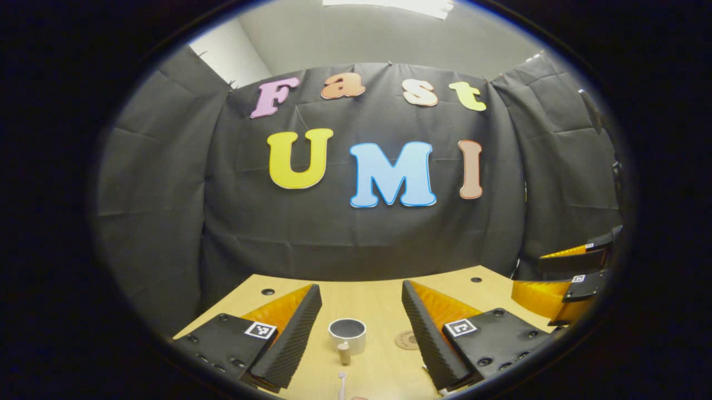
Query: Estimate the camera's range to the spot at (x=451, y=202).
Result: Around 65.4 cm.
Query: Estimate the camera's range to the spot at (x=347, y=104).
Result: Around 62.3 cm.
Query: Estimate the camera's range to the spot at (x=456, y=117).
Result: Around 61.4 cm.
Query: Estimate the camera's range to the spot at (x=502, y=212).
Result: Around 59.9 cm.
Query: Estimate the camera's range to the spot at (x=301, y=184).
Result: Around 65.6 cm.
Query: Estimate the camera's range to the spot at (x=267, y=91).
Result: Around 62.3 cm.
